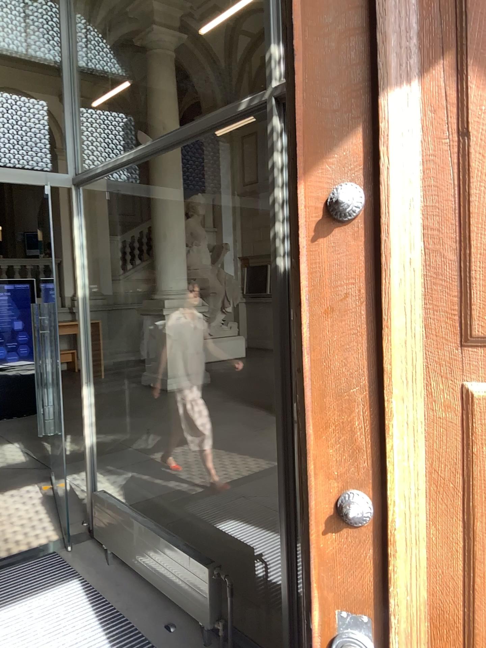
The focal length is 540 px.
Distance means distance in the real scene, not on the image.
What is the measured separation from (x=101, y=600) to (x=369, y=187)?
2.74 metres

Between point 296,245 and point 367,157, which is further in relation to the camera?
point 296,245

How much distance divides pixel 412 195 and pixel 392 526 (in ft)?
1.78

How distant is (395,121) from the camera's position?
2.77ft

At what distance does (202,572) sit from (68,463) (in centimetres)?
288

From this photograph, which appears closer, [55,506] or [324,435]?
[324,435]

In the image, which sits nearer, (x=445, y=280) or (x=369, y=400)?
(x=445, y=280)

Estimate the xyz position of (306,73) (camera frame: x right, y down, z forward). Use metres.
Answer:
(0.11, -0.41, 0.90)

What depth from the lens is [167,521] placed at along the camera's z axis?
2973 millimetres

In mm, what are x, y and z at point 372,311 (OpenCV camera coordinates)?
(217, -9, 897)

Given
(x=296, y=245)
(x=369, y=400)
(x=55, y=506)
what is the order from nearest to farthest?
(x=369, y=400)
(x=296, y=245)
(x=55, y=506)

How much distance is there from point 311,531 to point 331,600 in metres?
0.12

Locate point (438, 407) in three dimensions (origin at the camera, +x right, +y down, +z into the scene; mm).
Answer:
(317, 147, 872)

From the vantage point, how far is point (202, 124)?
2.35 m

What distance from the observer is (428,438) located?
88cm

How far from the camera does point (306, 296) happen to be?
94 centimetres

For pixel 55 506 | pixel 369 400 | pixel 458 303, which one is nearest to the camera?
pixel 458 303

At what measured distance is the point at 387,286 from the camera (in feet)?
2.84

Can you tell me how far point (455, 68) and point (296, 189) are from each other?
307mm

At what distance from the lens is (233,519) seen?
3.77 m

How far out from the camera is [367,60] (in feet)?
2.83

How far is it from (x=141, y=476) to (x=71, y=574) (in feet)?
4.91

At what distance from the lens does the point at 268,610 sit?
2.67 metres
